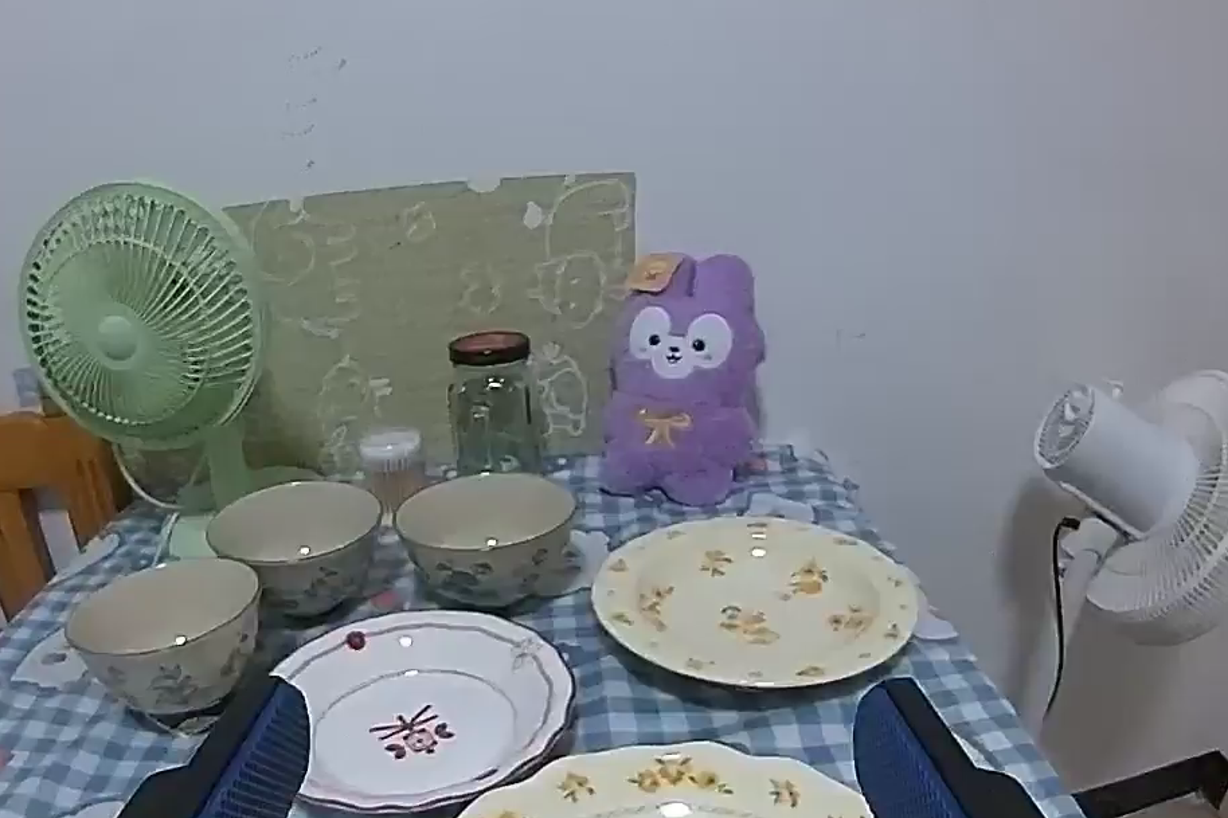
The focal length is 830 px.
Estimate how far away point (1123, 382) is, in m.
0.821
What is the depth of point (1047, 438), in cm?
71.6
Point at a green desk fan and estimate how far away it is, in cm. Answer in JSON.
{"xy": [141, 313], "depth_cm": 53.4}
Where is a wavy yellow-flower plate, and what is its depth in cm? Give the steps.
Pixel: (769, 603)
Edge pixels: (593, 603), (918, 603)
Apparent span = 918 − 593 = 325 px
Real span ≈ 20.4 cm
Depth = focal length × real span / apparent span = 830 × 20.4 / 325 = 52.1 cm
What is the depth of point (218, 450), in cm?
68.8
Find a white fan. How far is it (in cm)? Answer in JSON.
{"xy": [1187, 482], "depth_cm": 63.7}
